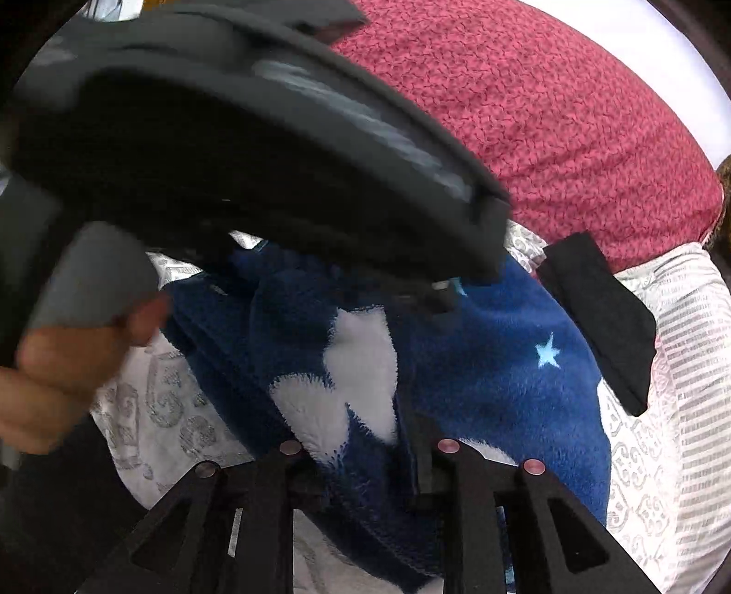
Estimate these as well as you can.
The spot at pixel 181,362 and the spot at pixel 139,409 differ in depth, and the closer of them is the spot at pixel 139,409.
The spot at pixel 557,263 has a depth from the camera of 13.9 inches.
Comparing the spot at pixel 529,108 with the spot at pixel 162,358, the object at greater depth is the spot at pixel 529,108.
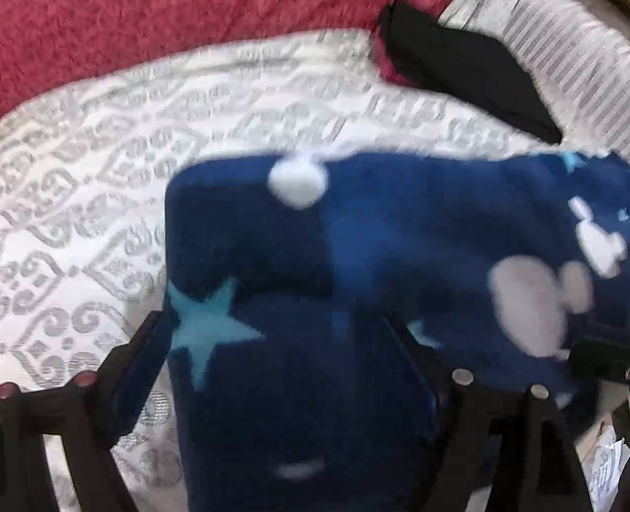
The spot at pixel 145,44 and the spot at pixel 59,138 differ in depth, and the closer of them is the spot at pixel 59,138.
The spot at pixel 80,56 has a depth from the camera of 10.1 inches.
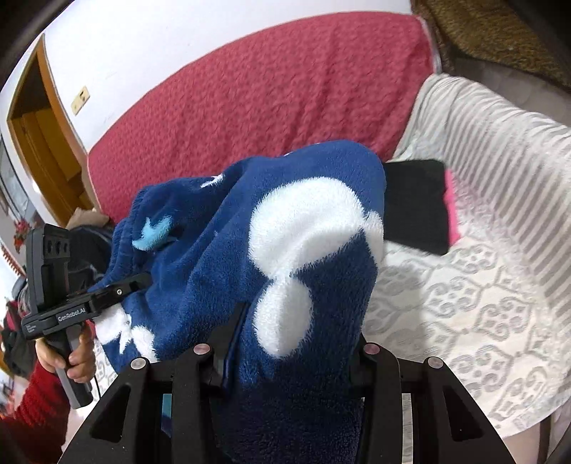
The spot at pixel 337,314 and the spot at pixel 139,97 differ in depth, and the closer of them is the spot at pixel 337,314.
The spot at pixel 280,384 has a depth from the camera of 2.7 inches.
